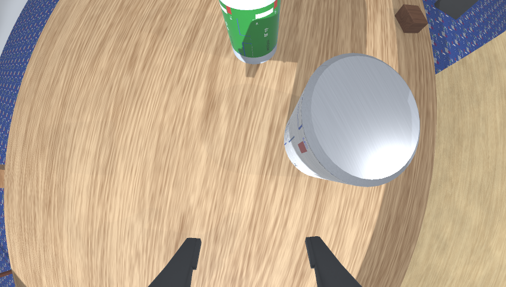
Measured at the fingertips, my distance to the can at x=354, y=122 is 3.5 in.
In the photo, the cube at x=411, y=18 is found to the right of the gripper.
In this camera frame, the fingers aim at the cube at x=411, y=18 once they move up.
The hand-frame displacement from the fingertips to the spot at x=412, y=232 is 7.4 in right, 2.8 in down and 1.5 in forward.
The cube at x=411, y=18 lies ahead of the gripper tips, along the gripper axis, by 6.2 in.
To bring the jaws onto the spot at x=202, y=278 vertically in the wrist view, the gripper should travel 4.5 in down.
The lateral and vertical move bringing the gripper in line with the spot at x=278, y=156 is 1.0 in right and 0.0 in up.
